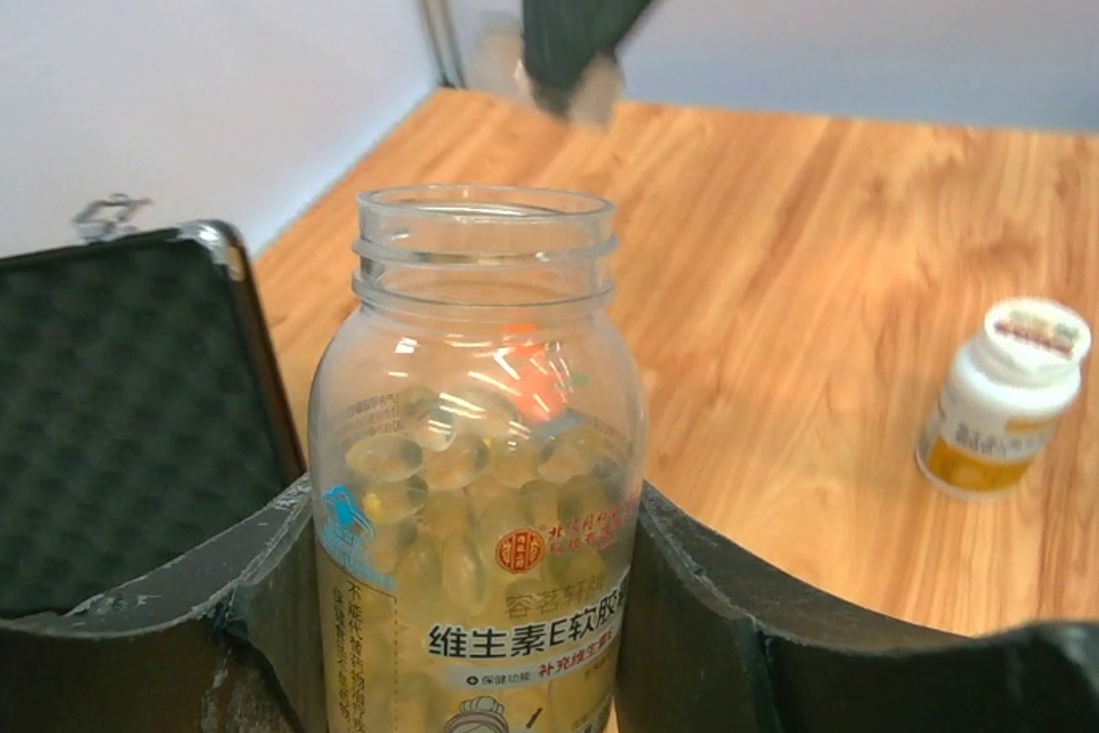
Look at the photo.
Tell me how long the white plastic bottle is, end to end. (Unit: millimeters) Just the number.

110

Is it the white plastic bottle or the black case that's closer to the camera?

white plastic bottle

